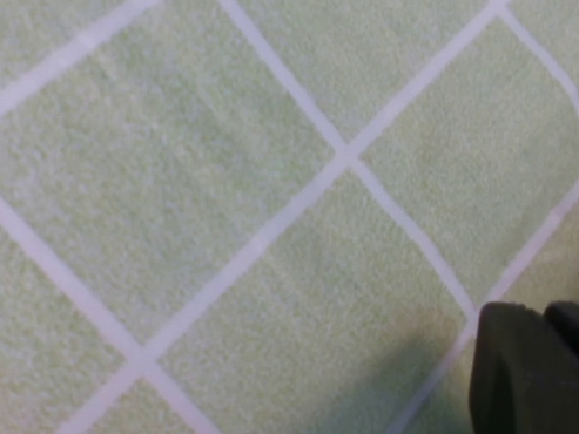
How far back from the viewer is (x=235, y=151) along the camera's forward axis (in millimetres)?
110

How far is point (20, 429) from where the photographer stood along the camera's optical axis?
0.092m

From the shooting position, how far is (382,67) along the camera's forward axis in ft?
0.407

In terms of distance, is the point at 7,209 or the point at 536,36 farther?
the point at 536,36

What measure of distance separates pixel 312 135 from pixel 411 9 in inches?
1.27

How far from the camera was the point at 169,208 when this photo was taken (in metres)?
0.104

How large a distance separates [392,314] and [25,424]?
59 mm

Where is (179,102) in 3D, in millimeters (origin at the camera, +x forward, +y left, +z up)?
(106, 17, 17)

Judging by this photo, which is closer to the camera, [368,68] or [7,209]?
[7,209]

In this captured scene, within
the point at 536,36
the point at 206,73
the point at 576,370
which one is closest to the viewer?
the point at 576,370

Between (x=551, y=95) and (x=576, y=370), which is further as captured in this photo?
(x=551, y=95)

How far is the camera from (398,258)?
0.397 feet

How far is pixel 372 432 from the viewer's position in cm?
11.6

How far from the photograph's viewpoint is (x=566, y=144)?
142mm

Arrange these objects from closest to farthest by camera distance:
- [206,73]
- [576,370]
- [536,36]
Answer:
[576,370] → [206,73] → [536,36]

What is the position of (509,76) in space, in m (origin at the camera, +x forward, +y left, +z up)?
(0.137, -0.042, 0.027)

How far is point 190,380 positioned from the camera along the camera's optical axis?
0.103 m

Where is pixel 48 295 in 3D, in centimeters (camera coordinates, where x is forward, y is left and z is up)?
(9.6, 3.3, -1.1)

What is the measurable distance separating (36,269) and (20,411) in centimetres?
1.9

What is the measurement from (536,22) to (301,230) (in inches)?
2.67

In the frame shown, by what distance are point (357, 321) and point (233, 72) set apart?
4.5cm

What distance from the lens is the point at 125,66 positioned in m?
0.103

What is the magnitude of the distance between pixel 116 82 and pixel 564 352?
0.071 meters
